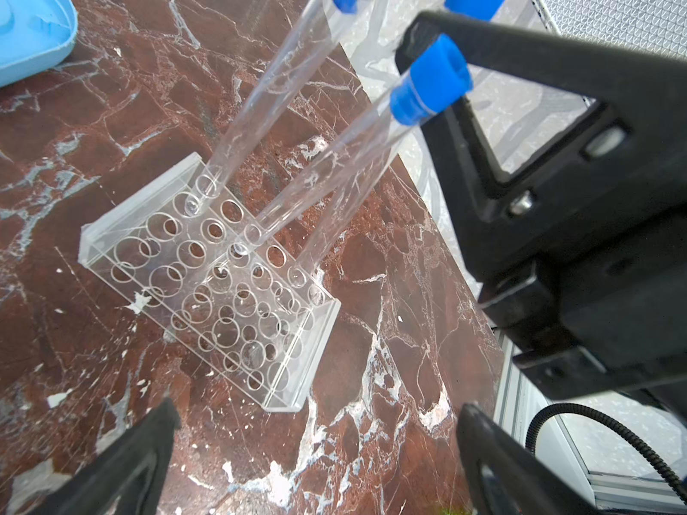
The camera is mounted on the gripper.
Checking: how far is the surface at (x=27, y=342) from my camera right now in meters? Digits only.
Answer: 0.112
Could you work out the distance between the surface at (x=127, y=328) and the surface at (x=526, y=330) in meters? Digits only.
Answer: 0.174
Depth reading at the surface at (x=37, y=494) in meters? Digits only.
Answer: 0.102
